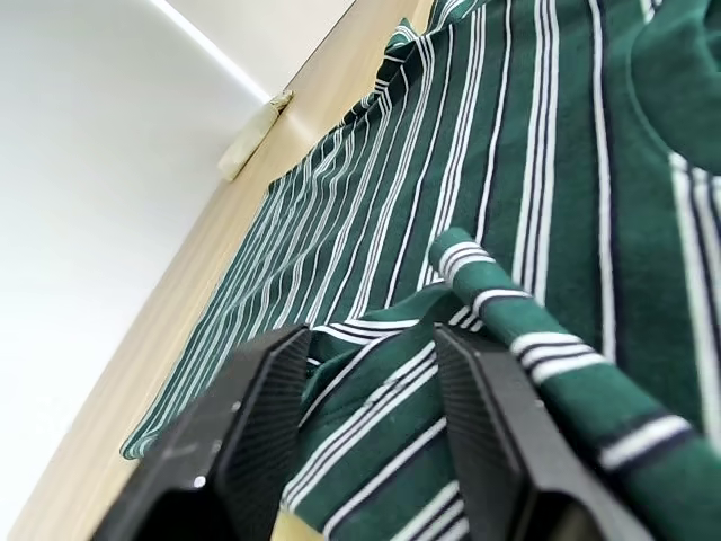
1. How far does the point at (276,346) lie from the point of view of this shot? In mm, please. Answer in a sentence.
The distance from the camera to the point at (276,346) is 76 millimeters.
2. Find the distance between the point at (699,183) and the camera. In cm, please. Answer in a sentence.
Looking through the camera, the point at (699,183) is about 8.2 centimeters away.
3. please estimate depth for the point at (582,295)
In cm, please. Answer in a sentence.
The depth of the point at (582,295) is 9.1 centimeters.
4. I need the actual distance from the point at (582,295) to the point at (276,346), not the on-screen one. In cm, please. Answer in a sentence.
The Euclidean distance from the point at (582,295) to the point at (276,346) measures 8.0 centimeters.
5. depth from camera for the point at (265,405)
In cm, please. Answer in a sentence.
The range from the camera to the point at (265,405) is 6.6 centimeters.
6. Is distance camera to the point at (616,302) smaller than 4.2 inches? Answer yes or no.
yes
